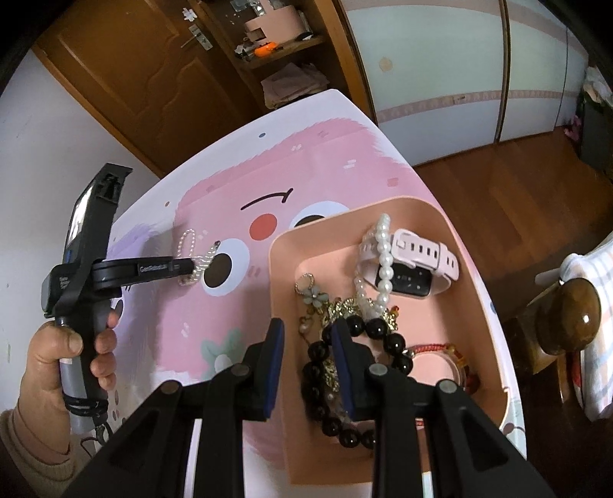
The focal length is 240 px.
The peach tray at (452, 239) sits 5.0 inches from the camera.
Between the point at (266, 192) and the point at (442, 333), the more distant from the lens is the point at (266, 192).
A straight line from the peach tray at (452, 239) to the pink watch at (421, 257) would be 1.2 inches long.
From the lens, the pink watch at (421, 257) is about 4.6 inches away.
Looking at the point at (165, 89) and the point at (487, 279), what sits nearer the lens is the point at (487, 279).
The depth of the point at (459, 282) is 5.0 inches.
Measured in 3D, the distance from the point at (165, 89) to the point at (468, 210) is 65.5 inches.
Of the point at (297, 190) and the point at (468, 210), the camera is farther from the point at (468, 210).
